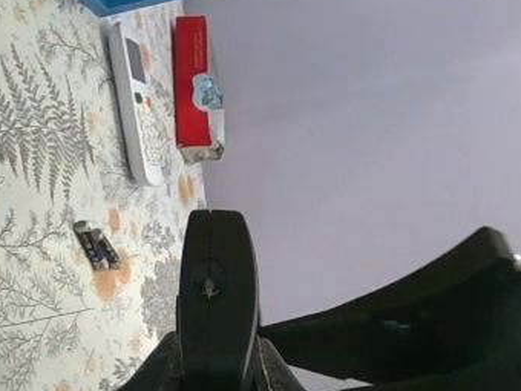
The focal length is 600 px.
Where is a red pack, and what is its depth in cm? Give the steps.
Position in the image: (198, 95)
Edges: (196, 15), (200, 159)
Size in pixels = √((200 − 196)² + (159 − 15)²) = 144 px
Real size ≈ 18.5 cm
Distance = focal length × real size ÷ size in pixels = 600 × 18.5 ÷ 144 = 77.1 cm
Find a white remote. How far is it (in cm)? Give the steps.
Position in the image: (137, 106)
Edges: (123, 22), (152, 184)
Size in pixels = √((152 − 123)² + (184 − 22)²) = 165 px
Real size ≈ 14.3 cm
Distance = focal length × real size ÷ size in pixels = 600 × 14.3 ÷ 165 = 52.0 cm
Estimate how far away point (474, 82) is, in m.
0.806
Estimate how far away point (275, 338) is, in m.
0.276
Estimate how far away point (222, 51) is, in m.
0.892
